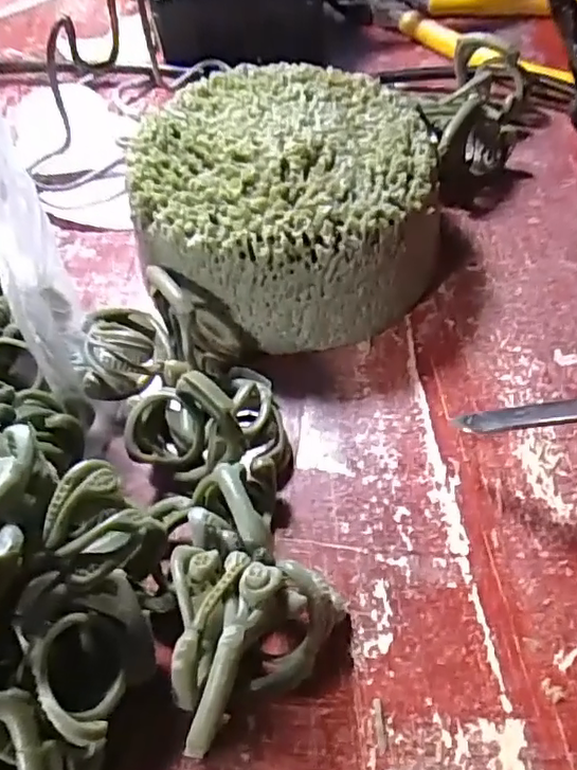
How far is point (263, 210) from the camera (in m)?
0.20
